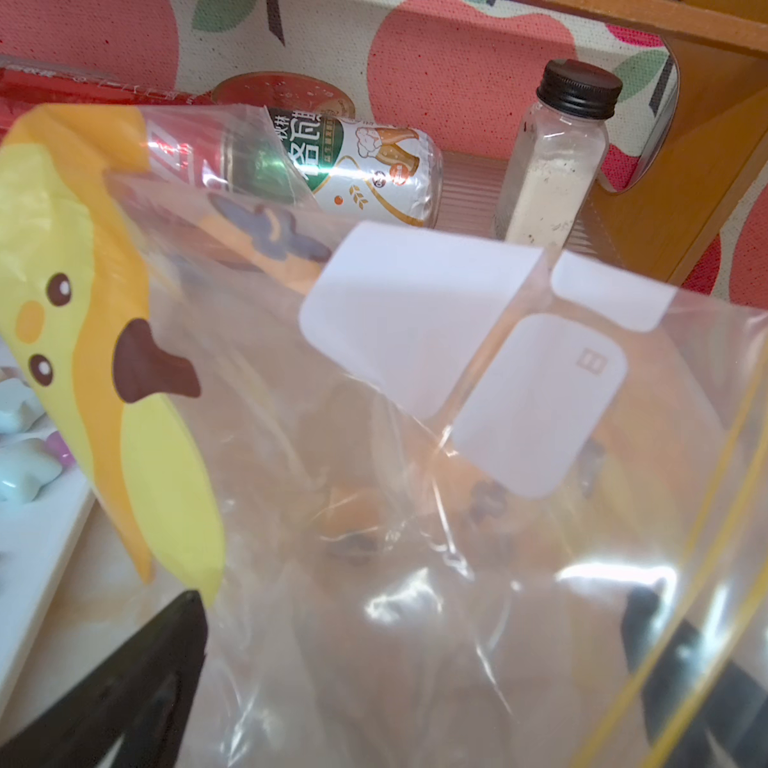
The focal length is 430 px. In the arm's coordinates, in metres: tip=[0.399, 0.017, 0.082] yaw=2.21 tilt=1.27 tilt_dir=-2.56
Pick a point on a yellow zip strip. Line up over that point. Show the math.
Yellow zip strip: pixel (683, 718)
Where the gripper would land: (378, 693)
Offset right in the picture ≈ 0.049 m
Offset up in the picture ≈ -0.018 m
Picture right, in the arm's axes = (cos(yaw), sin(yaw)) = (cos(2.21), sin(2.21)) = (-0.597, 0.803)
Picture up, in the arm's axes = (-sin(yaw), cos(yaw)) = (-0.803, -0.597)
Move = offset right * picture right + offset up * picture up = 0.049 * (-0.597, 0.803) + (-0.018) * (-0.803, -0.597) = (-0.015, 0.050) m
Goal = tip + move = (0.399, 0.017) + (-0.015, 0.050) = (0.384, 0.067) m
Length of the move = sqrt((-0.015)^2 + 0.050^2) = 0.052 m
Lined up before moving (within 0.02 m)? 0.052 >= 0.02, so no
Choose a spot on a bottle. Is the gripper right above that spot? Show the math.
Bottle: pixel (563, 137)
Where the gripper would land: (378, 693)
Offset right in the picture ≈ 0.076 m
Offset up in the picture ≈ 0.219 m
Picture right, in the arm's axes = (cos(yaw), sin(yaw)) = (cos(2.21), sin(2.21)) = (-0.597, 0.803)
Picture up, in the arm's axes = (-sin(yaw), cos(yaw)) = (-0.803, -0.597)
Move = offset right * picture right + offset up * picture up = 0.076 * (-0.597, 0.803) + 0.219 * (-0.803, -0.597) = (-0.221, -0.070) m
Goal = tip + move = (0.399, 0.017) + (-0.221, -0.070) = (0.178, -0.053) m
Length of the move = sqrt((-0.221)^2 + (-0.070)^2) = 0.232 m
Lined up (within 0.02 m)? 0.232 >= 0.02, so no
